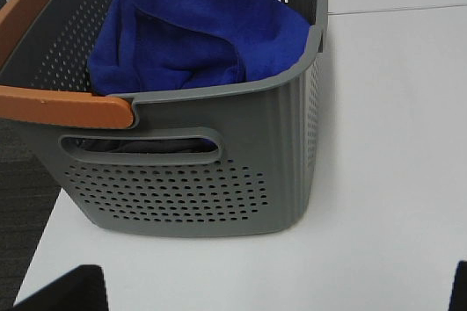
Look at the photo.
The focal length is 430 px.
| the orange handle distance (gripper tips) | 0.226 m |
| the towel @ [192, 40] target offset from the gripper tips | 0.086 m left, 0.047 m up and 0.380 m forward |
| forward gap from the jaw tips along the tool axis to the grey plastic basket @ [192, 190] | 0.232 m |
| L/R of the grey plastic basket w.r.t. gripper | left |
